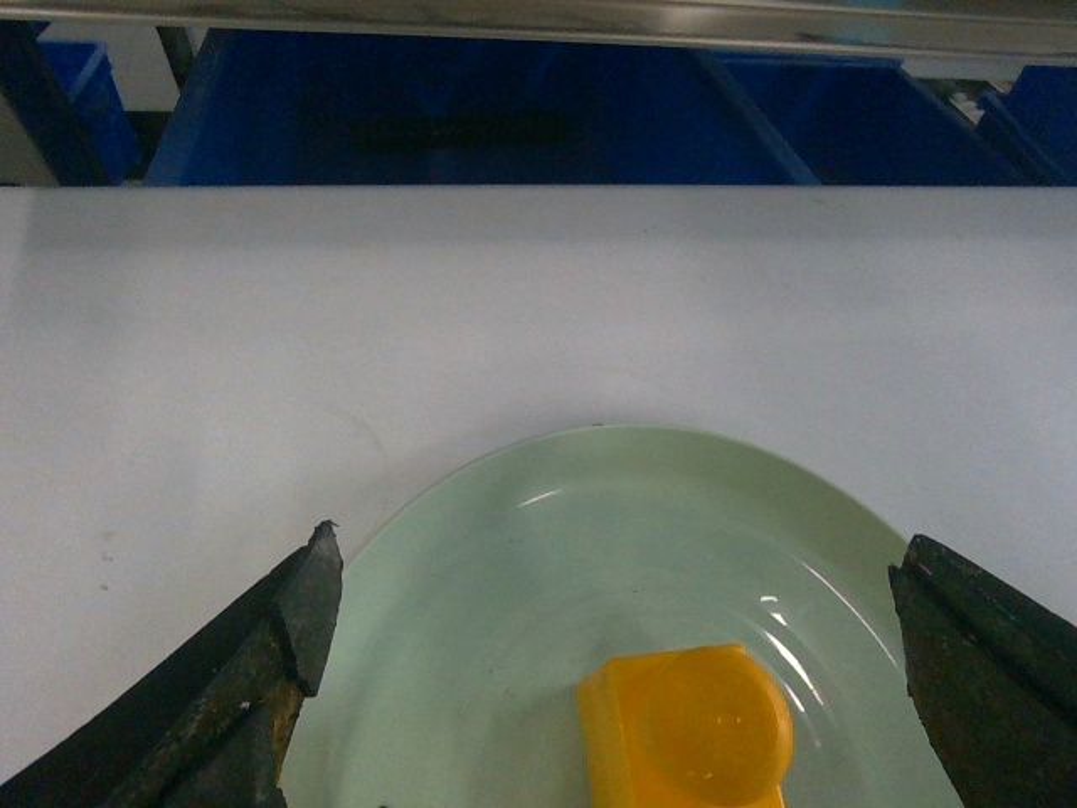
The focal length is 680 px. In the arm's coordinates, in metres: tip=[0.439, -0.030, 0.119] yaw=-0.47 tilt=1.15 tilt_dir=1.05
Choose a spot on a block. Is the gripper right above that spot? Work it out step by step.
Block: at (692, 734)
Going straight down, the gripper lands at: (555, 701)
Error right in the picture: about 0.017 m
Error up in the picture: about -0.017 m
Picture right, in the arm's axes = (cos(yaw), sin(yaw)) = (cos(-0.47), sin(-0.47)) = (0.892, -0.453)
Picture up, in the arm's axes = (-sin(yaw), cos(yaw)) = (0.453, 0.892)
Move = error right * picture right + error up * picture up = 0.017 * (0.892, -0.453) + (-0.017) * (0.453, 0.892) = (0.007, -0.023) m
New position = tip + move = (0.439, -0.030) + (0.007, -0.023) = (0.446, -0.053) m
Length of the move = sqrt(0.007^2 + (-0.023)^2) = 0.024 m
Lined up (within 0.02 m)? 0.024 >= 0.02, so no
